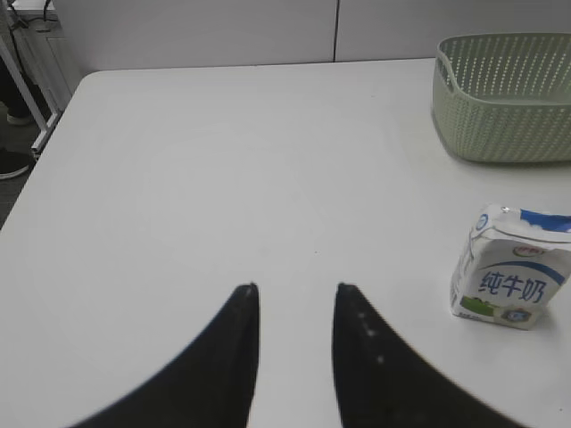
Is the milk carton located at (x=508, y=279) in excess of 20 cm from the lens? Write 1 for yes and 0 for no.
1
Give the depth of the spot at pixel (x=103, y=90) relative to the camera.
~61.6 cm
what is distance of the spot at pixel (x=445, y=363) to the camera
~33.9 cm
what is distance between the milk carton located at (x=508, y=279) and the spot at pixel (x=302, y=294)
~15.9 cm
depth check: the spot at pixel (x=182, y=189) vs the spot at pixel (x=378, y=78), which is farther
the spot at pixel (x=378, y=78)
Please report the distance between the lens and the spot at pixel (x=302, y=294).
~37.8 cm
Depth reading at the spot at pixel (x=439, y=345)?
~34.8 cm
